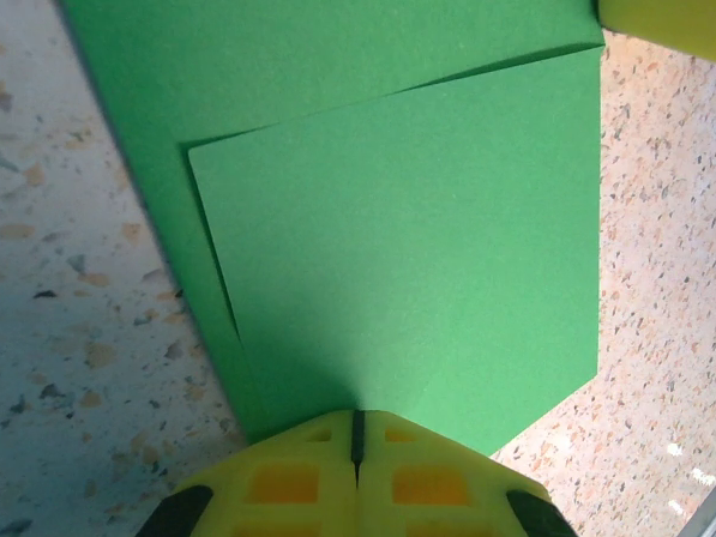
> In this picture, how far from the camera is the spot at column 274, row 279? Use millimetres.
75 mm.
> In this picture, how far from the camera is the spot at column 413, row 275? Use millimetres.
91 mm.
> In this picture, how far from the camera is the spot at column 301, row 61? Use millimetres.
68 mm.
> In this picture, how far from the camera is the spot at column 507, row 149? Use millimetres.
95 mm.
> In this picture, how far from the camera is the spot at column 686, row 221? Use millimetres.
143 mm.
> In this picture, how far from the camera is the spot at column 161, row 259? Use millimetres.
66 mm.
